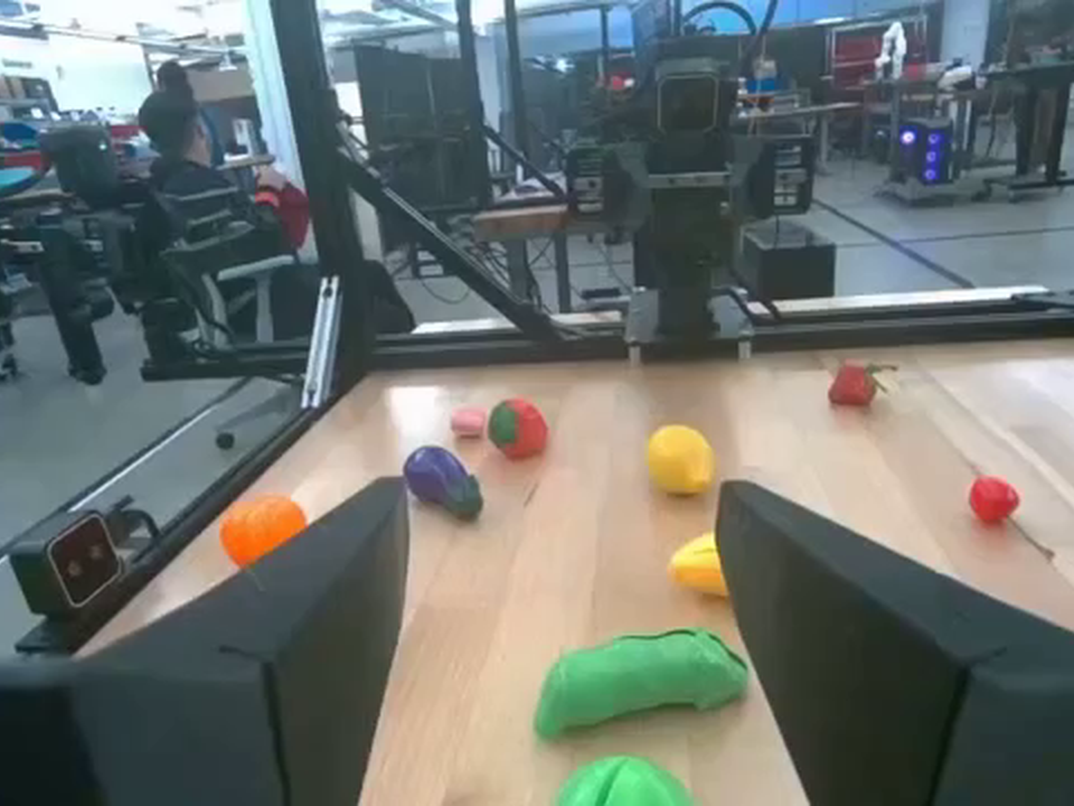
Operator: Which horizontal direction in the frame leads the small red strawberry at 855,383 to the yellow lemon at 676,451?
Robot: Left
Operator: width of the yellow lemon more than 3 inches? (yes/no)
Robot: No
